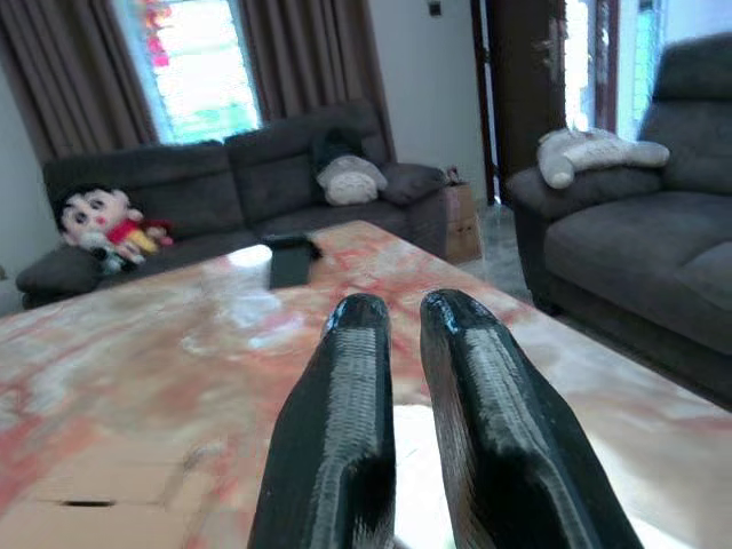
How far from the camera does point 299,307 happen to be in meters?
0.609

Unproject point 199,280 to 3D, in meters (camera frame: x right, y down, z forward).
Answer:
(-0.290, 0.007, 0.785)

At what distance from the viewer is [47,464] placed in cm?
40.0

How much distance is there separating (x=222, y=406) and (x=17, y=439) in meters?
0.203

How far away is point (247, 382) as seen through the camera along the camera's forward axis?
46.5cm

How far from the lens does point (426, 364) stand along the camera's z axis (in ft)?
0.340

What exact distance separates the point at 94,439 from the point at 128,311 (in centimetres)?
34.1

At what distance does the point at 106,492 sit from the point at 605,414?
14.81 inches

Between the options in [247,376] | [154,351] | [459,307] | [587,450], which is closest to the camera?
[587,450]

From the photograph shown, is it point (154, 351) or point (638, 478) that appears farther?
point (154, 351)

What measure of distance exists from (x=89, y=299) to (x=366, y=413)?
918 millimetres

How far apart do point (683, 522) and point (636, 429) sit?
2.91 inches

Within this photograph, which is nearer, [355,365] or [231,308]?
[355,365]

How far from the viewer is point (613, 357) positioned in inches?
15.74

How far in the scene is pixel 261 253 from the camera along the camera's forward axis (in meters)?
0.856

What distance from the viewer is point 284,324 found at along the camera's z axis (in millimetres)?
570

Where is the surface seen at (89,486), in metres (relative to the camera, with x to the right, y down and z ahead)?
(-0.214, 0.160, 0.352)

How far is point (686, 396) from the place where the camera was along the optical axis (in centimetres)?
34.4

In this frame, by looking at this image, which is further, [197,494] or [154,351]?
[154,351]

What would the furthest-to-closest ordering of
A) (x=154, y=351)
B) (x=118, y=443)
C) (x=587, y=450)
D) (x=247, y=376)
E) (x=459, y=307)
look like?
(x=154, y=351), (x=247, y=376), (x=118, y=443), (x=459, y=307), (x=587, y=450)

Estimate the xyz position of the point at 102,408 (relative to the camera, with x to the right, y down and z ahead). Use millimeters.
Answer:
(-272, 134, 467)

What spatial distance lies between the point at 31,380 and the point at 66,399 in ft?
0.319

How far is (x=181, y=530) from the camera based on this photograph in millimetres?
305
